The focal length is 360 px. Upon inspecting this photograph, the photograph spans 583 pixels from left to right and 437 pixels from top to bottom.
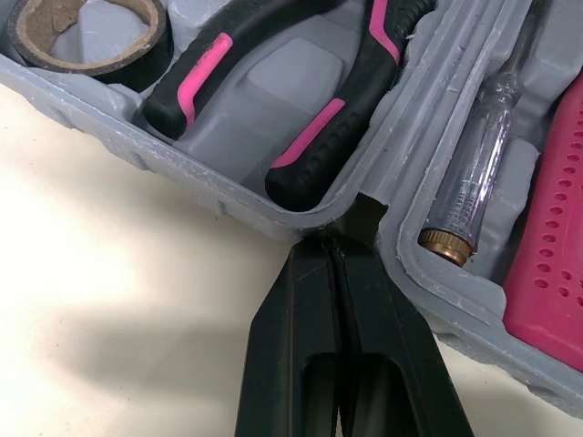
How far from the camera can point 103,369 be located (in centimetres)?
8.1

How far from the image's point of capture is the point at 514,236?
100mm

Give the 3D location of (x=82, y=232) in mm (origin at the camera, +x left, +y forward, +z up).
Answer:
(54, 90, -4)

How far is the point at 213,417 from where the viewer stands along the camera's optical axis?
8.0 cm

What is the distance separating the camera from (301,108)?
104mm

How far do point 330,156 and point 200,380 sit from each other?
0.203 ft

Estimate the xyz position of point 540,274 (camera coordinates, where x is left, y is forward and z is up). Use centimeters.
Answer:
(-6.0, 8.6, -1.4)

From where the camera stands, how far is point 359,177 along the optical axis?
8.5 cm

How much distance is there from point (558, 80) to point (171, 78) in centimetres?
12.1

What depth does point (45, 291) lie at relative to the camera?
85mm

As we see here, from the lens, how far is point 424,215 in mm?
83

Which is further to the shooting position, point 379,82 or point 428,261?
point 379,82

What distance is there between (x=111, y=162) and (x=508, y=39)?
127mm

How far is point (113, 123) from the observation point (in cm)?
8.2
